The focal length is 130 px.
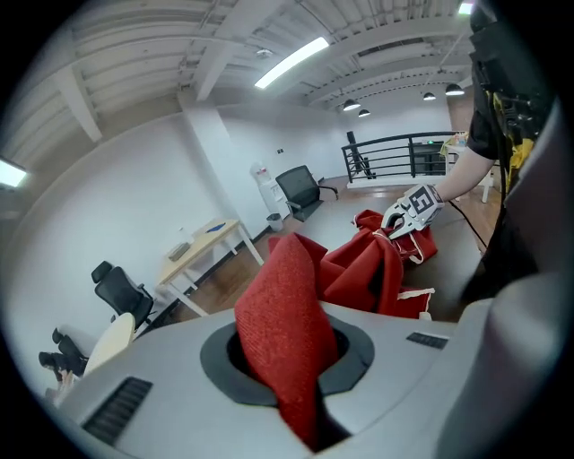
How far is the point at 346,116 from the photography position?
4815 mm

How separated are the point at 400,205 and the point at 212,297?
2.133m

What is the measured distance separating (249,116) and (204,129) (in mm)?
1199

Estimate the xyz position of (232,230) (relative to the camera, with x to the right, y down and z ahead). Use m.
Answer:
(-0.569, 0.016, 1.379)

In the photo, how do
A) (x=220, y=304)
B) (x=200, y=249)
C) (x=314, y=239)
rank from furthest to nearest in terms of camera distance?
(x=220, y=304), (x=200, y=249), (x=314, y=239)

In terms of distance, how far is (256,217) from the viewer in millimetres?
2533

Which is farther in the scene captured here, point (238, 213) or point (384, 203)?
point (238, 213)

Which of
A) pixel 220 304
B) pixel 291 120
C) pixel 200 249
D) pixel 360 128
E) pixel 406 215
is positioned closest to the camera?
pixel 406 215

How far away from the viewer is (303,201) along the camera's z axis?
173.3 centimetres

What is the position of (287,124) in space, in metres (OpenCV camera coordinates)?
(0.025, -2.769, 3.037)

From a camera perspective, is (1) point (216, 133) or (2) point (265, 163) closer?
(1) point (216, 133)

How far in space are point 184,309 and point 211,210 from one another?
1.615 metres

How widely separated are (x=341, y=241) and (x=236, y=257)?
210.3cm

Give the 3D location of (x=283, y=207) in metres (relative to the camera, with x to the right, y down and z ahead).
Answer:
(-0.056, -0.460, 2.831)

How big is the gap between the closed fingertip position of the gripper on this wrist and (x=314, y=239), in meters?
0.546

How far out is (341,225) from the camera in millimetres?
650

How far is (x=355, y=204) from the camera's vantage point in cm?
75.6

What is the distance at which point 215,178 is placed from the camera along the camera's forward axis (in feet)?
6.307

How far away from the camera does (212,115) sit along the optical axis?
1629 mm

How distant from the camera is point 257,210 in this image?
259.4 cm

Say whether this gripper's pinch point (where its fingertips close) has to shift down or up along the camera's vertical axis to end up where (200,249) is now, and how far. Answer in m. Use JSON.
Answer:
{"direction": "down", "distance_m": 0.140}

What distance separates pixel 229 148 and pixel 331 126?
4767 millimetres

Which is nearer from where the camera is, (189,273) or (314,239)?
(314,239)

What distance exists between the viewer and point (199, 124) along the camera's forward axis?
153.1 cm

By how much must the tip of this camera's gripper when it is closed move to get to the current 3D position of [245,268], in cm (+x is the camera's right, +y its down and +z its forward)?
(-62.3, 53.4, 182.6)

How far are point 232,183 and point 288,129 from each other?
2.311 metres

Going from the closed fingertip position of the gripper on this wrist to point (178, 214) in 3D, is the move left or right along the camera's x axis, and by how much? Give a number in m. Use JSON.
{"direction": "left", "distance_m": 1.607}
